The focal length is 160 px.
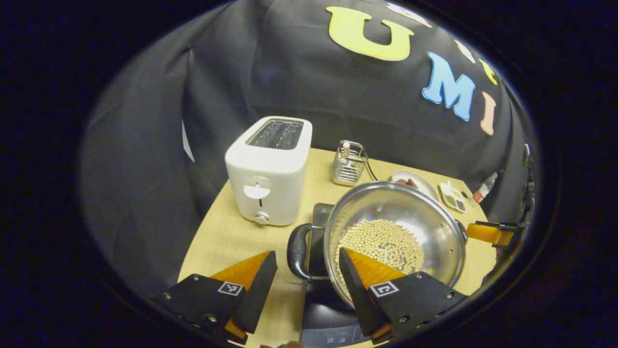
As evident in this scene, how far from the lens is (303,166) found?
222mm

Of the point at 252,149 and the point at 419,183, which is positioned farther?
the point at 419,183

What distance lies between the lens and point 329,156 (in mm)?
555

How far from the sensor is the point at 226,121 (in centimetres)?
49.7

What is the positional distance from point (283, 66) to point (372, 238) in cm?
58.2

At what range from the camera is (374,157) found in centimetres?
62.6

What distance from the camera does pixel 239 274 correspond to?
0.284 feet

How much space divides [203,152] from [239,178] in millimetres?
533

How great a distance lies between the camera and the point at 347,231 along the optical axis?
0.793 feet

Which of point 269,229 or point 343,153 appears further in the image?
point 343,153

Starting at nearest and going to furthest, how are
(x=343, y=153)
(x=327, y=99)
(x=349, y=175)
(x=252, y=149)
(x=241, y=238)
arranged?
(x=252, y=149), (x=241, y=238), (x=343, y=153), (x=349, y=175), (x=327, y=99)

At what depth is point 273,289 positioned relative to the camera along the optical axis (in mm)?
193

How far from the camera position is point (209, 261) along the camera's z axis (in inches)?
8.13

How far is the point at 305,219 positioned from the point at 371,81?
21.33 inches

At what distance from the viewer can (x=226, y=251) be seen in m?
0.236

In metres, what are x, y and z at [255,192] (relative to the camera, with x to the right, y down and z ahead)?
(-0.075, 0.024, 0.210)

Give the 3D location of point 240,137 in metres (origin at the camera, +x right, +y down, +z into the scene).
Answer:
(-0.122, -0.082, 0.253)

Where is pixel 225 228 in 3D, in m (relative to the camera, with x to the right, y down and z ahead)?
(-0.175, 0.123, 0.276)

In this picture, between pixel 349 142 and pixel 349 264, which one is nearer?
pixel 349 264

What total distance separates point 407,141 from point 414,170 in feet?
0.506

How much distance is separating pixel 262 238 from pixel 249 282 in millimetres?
213

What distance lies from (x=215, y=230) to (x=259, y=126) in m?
0.270

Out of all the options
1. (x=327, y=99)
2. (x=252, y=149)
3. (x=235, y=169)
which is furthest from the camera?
(x=327, y=99)
